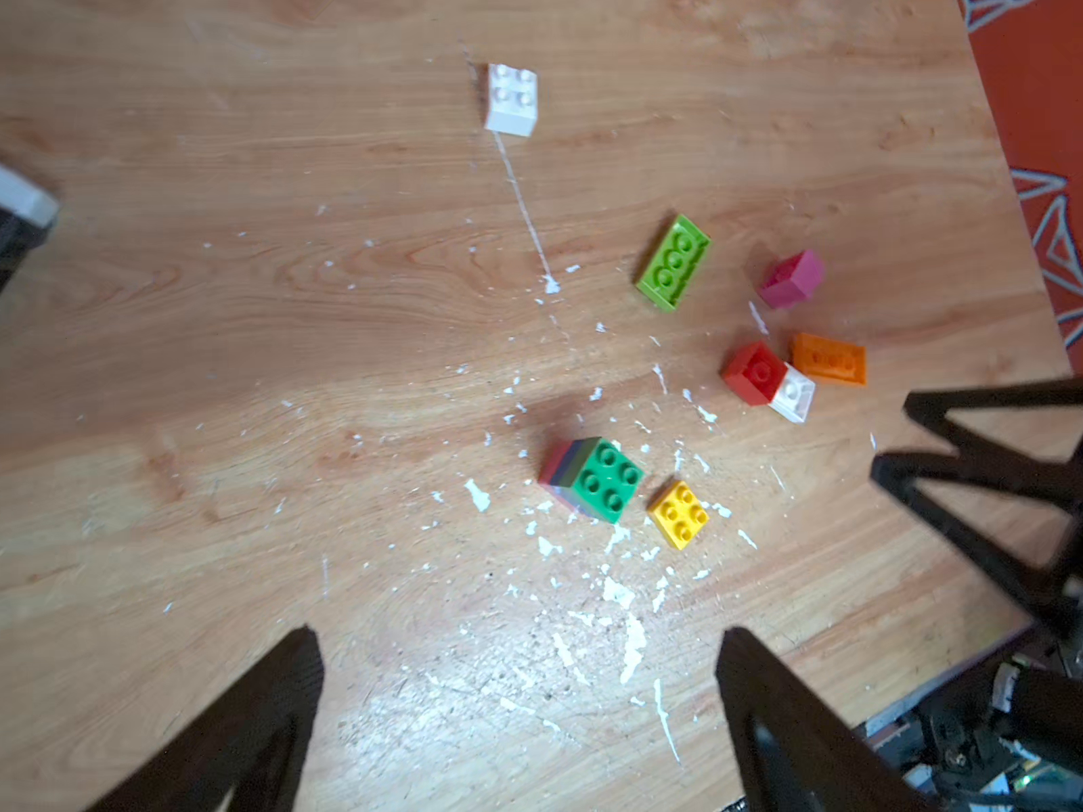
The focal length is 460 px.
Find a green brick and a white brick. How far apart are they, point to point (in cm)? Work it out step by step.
Green brick: at (606, 478), depth ≈ 24.2 cm
White brick: at (511, 99), depth ≈ 29.9 cm
Offset in the image plane ≈ 22.9 cm
Depth offset = 29.9 - 24.2 = 5.7 cm
Straight-line distance = sqrt(offset in the image plane^2 + depth offset^2) = sqrt(22.9^2 + 5.7^2) = 23.6 cm
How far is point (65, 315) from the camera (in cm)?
23.1
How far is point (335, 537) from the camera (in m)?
0.254
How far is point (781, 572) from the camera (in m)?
0.334
